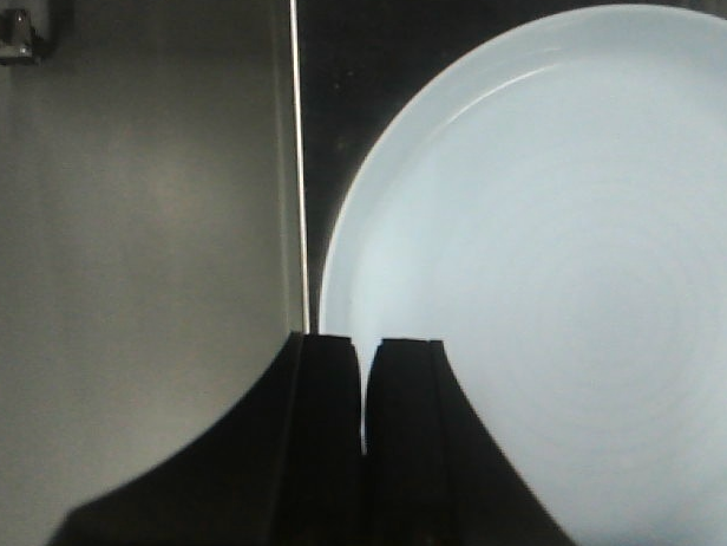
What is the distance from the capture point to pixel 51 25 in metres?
0.911

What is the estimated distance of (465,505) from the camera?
72mm

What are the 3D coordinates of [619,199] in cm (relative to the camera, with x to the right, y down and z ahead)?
(7.7, -2.2, 17.6)

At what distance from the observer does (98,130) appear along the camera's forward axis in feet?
3.046

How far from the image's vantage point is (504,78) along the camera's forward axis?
6.79 inches

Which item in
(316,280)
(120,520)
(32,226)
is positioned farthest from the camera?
(32,226)

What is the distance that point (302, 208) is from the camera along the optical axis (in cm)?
17.9

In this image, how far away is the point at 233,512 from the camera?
0.207ft

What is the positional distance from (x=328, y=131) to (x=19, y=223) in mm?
917

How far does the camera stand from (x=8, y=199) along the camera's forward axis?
0.936 metres

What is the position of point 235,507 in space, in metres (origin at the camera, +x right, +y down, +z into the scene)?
(-0.014, 0.025, 0.064)

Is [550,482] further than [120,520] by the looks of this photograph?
Yes

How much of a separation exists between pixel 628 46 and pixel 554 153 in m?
0.040

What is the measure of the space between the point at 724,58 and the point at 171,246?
0.833 meters

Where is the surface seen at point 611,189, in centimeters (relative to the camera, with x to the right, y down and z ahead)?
(7.4, -2.5, 17.6)

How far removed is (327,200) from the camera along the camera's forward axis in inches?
6.91

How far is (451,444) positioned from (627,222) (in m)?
0.121

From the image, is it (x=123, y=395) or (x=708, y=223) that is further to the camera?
(x=123, y=395)

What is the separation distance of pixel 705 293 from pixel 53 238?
0.972 m

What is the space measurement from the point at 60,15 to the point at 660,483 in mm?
1035

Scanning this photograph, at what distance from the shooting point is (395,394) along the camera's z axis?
9.3 centimetres

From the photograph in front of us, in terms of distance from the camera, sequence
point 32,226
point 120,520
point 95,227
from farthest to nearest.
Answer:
1. point 32,226
2. point 95,227
3. point 120,520
